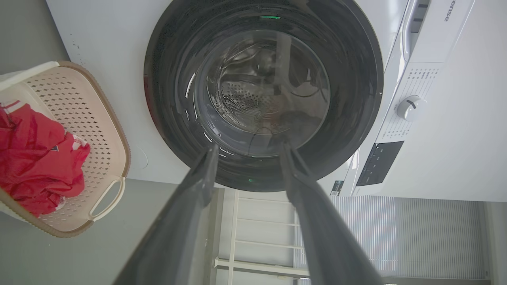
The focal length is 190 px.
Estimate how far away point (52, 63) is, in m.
0.29
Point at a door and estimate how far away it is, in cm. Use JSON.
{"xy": [356, 98], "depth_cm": 38.8}
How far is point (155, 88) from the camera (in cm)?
41.8
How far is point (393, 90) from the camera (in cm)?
40.9
